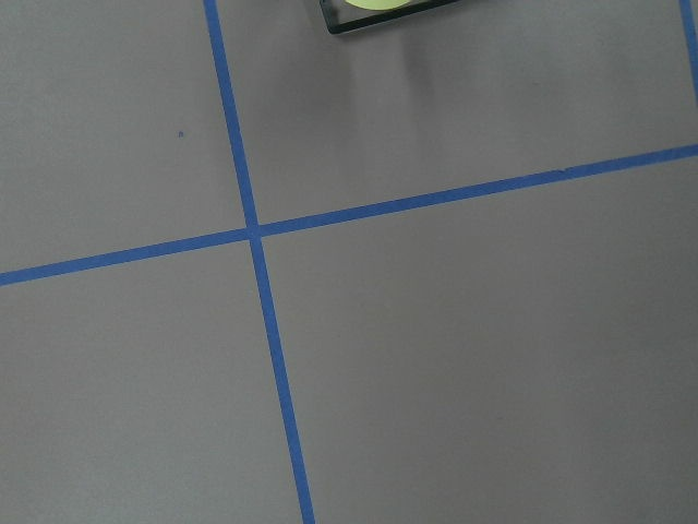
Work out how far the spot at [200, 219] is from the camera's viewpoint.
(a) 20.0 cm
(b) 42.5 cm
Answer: b
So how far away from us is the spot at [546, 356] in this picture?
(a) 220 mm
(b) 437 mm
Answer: b
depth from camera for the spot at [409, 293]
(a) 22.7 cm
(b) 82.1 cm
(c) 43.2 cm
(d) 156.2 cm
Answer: c
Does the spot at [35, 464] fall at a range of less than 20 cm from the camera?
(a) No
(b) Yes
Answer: a
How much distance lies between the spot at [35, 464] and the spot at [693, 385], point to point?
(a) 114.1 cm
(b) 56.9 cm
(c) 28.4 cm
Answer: b
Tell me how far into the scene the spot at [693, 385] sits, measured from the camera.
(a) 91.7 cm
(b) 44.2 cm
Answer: b
